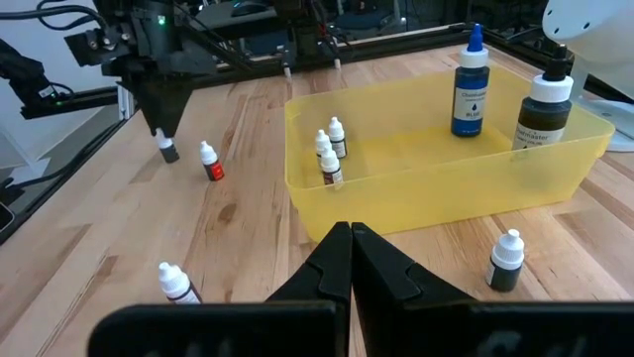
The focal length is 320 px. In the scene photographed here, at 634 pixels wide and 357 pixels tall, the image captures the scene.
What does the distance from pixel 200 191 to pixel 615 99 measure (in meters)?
0.52

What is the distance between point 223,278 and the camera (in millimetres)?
269

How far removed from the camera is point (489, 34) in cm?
67.2

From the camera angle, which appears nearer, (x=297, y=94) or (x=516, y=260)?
(x=516, y=260)

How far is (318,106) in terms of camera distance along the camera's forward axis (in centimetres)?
38.4

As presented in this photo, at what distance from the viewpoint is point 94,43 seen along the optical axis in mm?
328

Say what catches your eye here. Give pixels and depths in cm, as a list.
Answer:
- yellow tray (416,193): 25.0 cm

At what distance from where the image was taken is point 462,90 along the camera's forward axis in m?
0.36

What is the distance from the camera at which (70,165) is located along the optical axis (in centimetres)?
49.7

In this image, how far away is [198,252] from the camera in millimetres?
299

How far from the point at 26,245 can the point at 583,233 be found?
537mm

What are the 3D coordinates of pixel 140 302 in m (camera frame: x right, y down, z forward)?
(-0.146, 0.101, 0.261)

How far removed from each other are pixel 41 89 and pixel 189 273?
0.59 m

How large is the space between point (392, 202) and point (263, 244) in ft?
0.40

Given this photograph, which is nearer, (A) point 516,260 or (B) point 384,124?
(A) point 516,260

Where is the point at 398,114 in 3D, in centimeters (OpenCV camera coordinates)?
(9.8, -8.0, 39.7)

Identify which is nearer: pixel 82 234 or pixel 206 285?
pixel 206 285

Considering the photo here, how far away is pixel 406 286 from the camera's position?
63 millimetres
